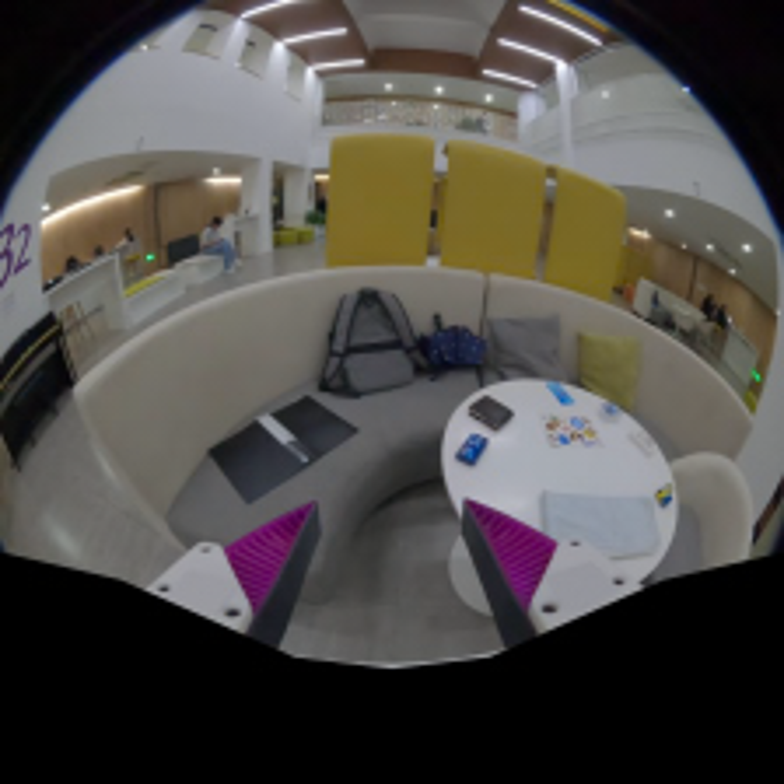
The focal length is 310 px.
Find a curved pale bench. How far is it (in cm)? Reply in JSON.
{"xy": [211, 369], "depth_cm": 93.7}
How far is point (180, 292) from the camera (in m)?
3.26
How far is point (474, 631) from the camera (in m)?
0.87
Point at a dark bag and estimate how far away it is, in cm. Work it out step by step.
Location: (365, 344)
Endpoints: (368, 392), (388, 296)
Size in pixels = √((388 − 368)² + (392 − 296)²) = 98 px
Real size ≈ 44.7 cm
Distance = focal length × real size / size in pixels = 310 × 44.7 / 98 = 141.4 cm
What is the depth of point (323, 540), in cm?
78.3
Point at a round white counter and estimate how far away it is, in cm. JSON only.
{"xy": [526, 467], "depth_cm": 71.9}
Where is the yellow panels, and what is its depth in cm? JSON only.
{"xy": [481, 211], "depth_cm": 137.1}
